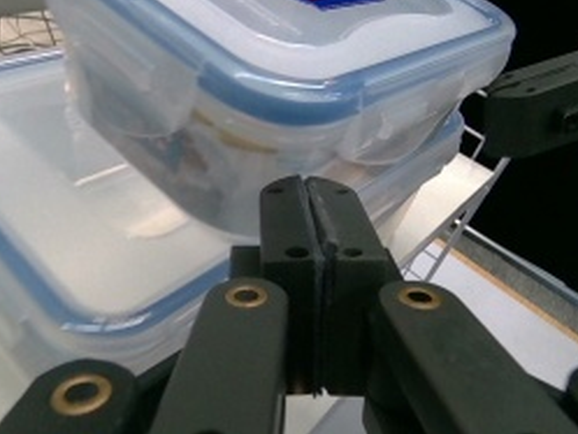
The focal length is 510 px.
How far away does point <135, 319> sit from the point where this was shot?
0.114 m

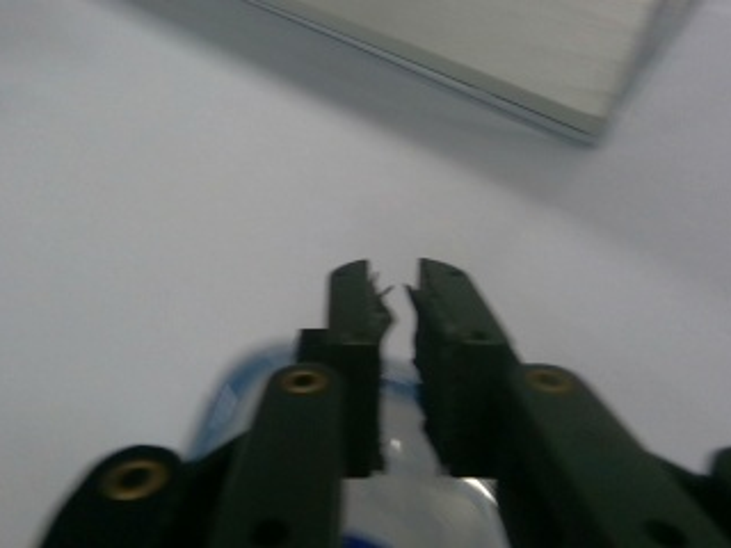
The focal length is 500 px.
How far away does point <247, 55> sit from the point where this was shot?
0.282 m

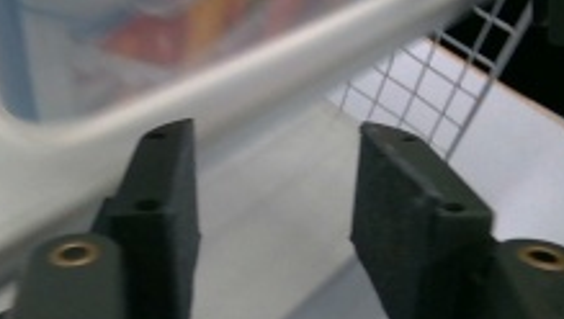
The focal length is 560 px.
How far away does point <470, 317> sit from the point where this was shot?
0.087 m

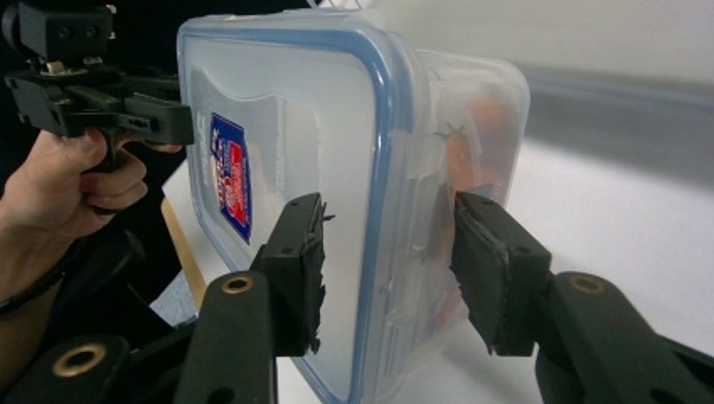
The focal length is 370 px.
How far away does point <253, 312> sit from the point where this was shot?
0.060 m

